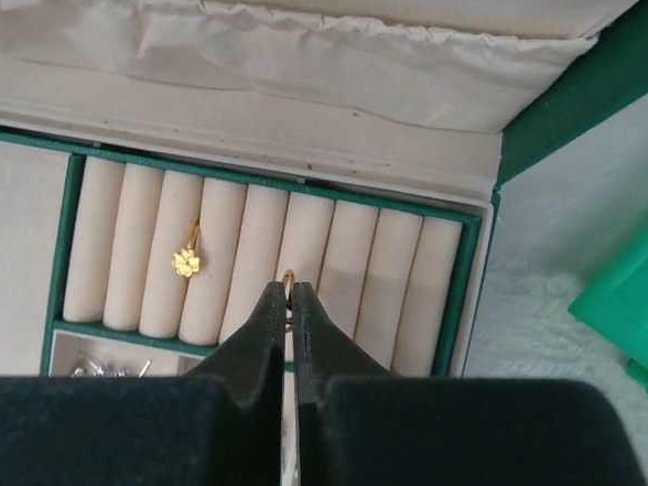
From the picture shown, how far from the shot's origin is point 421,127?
0.551ft

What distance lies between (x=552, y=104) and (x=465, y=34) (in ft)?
0.12

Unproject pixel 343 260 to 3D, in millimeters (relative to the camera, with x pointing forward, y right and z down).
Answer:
(176, 7, 6)

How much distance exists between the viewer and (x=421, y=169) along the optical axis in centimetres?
16.9

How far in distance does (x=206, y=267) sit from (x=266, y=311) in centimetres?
6.7

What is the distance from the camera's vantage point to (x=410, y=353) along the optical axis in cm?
18.0

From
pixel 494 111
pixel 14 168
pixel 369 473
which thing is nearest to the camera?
pixel 369 473

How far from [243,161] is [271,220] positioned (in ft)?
0.08

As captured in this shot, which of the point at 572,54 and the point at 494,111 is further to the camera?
the point at 494,111

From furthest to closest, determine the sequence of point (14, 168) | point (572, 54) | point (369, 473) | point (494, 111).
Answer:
point (14, 168), point (494, 111), point (572, 54), point (369, 473)

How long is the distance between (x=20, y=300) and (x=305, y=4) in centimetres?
16.1

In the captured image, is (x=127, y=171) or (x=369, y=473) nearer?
(x=369, y=473)

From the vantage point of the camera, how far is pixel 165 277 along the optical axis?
174 mm

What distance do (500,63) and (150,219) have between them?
0.411 feet

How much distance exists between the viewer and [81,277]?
0.568 feet

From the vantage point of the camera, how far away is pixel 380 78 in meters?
0.14

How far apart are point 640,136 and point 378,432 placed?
250mm

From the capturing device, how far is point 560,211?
23.1 cm

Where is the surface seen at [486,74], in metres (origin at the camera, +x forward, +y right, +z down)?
(0.133, 0.044, -0.046)

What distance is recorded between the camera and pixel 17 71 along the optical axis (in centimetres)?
16.3

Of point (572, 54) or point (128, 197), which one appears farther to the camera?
point (128, 197)

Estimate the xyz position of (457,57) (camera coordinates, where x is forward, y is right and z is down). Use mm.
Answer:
(126, 35, -48)

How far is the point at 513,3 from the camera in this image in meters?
0.11
